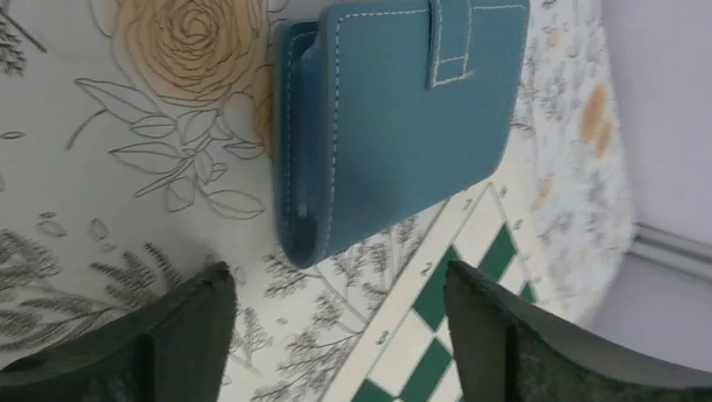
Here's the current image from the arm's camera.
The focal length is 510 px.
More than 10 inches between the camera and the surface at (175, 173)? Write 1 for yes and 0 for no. 0
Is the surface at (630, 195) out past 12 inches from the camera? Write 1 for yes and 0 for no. 1
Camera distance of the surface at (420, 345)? 9.9 inches.
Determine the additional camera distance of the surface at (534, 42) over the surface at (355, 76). 4.5 inches.
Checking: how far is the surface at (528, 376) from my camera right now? 3.2 inches.
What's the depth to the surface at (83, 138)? 4.3 inches.
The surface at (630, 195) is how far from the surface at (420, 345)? 12.7 inches.
